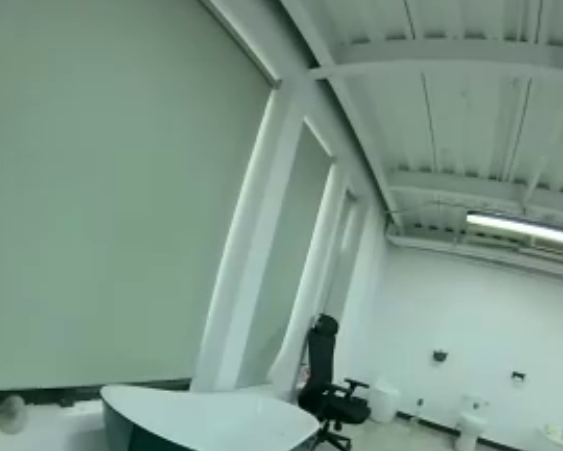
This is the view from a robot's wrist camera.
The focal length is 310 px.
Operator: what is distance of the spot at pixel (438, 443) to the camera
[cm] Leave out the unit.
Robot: 291.4
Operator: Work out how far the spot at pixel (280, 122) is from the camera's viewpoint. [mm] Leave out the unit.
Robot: 2108
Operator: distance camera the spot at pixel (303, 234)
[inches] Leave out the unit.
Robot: 105.3
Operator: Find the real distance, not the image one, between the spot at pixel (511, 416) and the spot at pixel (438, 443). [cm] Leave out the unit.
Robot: 116.2
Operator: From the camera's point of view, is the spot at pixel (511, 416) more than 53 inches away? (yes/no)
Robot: Yes.
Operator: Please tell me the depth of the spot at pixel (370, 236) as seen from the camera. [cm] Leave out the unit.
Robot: 380.4
